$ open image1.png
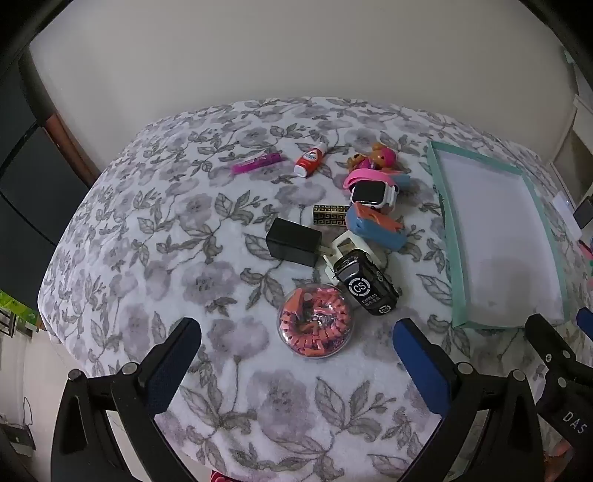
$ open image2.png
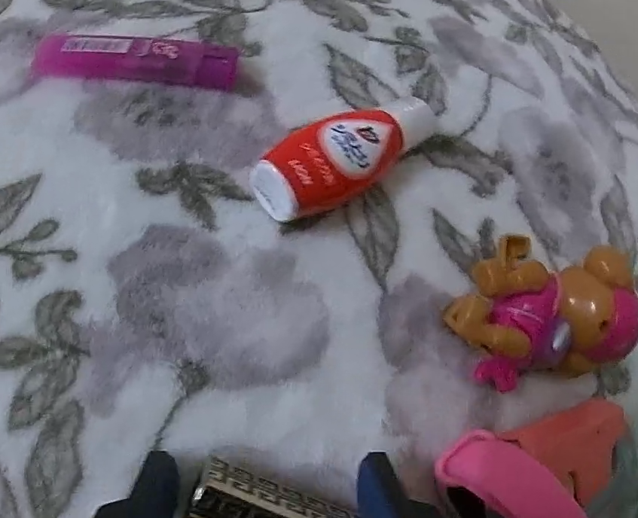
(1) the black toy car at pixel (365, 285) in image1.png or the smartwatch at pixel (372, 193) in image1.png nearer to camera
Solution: The black toy car.
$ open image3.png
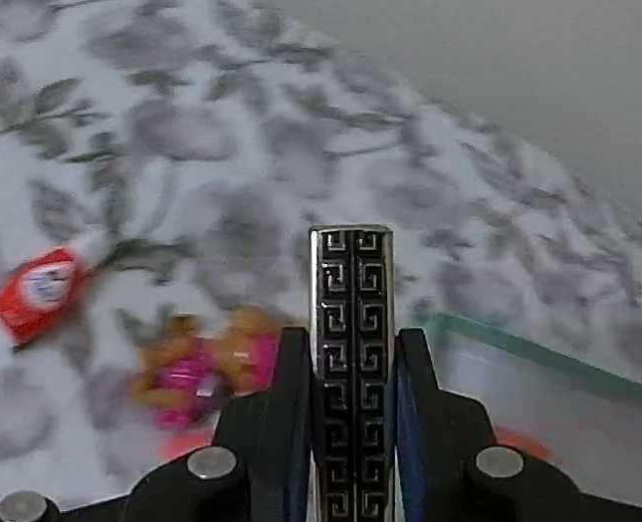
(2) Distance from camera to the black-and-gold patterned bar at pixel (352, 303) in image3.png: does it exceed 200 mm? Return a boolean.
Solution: False
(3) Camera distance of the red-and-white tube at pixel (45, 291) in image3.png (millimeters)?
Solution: 269 mm.
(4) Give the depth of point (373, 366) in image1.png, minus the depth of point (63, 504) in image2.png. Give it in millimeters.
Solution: 91 mm.
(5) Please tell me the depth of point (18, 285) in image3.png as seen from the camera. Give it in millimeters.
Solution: 265 mm.
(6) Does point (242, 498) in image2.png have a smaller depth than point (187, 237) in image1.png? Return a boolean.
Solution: True
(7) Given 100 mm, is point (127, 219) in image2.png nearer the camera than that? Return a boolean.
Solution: False
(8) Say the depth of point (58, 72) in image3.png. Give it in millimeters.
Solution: 344 mm.
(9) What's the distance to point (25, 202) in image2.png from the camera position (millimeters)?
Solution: 131 mm.
